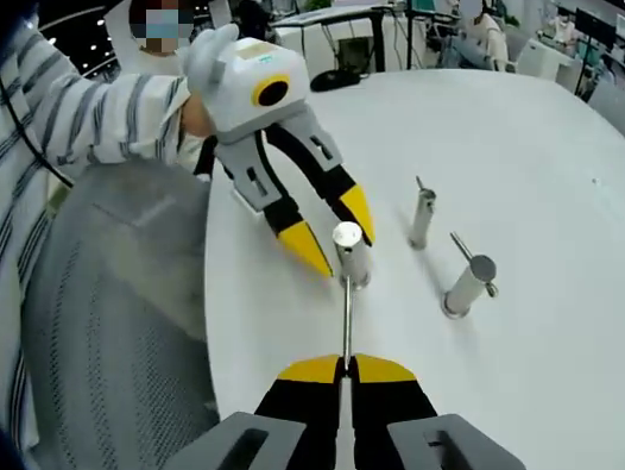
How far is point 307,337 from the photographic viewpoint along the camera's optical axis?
18.9cm

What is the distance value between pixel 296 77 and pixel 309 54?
1.924 meters

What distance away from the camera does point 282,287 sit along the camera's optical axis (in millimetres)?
221

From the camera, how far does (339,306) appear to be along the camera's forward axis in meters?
0.199

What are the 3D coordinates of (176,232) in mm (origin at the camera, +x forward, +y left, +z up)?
(270, 163, 4)

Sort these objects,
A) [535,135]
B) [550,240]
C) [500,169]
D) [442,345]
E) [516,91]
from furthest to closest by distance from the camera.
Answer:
[516,91] → [535,135] → [500,169] → [550,240] → [442,345]

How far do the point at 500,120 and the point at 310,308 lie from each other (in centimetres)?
44.6

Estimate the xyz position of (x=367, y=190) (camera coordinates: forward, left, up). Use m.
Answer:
(0.270, -0.060, 0.049)

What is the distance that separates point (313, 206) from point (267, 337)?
14.3 cm

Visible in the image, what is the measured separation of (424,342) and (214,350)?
0.582 feet

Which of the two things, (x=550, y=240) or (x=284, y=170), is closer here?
(x=550, y=240)

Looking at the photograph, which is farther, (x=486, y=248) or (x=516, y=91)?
(x=516, y=91)

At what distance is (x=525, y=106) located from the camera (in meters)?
0.357

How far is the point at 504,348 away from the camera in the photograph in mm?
142

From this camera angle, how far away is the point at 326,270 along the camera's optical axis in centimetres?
18.1

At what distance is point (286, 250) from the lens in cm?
24.4

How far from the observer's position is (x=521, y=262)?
0.179m

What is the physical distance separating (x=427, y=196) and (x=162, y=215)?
0.917 feet

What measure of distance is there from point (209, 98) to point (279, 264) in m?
0.157

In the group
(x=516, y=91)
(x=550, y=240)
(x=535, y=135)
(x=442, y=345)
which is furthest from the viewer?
(x=516, y=91)

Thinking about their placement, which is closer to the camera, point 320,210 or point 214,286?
point 214,286

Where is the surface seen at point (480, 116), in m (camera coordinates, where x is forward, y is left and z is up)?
(0.338, -0.290, 0.218)

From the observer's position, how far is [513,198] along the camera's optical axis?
0.224 metres
